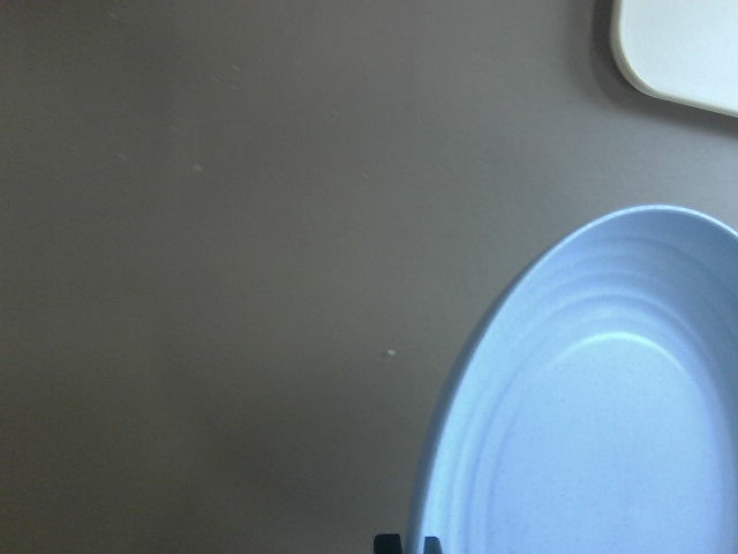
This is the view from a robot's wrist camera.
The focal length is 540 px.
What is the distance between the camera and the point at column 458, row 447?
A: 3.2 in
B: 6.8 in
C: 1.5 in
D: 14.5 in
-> B
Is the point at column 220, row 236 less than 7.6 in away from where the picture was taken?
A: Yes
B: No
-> B
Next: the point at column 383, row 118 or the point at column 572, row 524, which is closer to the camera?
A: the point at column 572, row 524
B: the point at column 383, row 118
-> A
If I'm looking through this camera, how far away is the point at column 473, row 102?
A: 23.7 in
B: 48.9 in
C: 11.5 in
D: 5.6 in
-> C
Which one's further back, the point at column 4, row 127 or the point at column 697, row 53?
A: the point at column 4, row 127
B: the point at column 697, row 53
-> B
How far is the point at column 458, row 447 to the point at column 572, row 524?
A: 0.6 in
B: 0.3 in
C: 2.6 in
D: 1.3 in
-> C
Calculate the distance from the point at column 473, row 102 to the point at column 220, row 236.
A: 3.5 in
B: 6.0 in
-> B
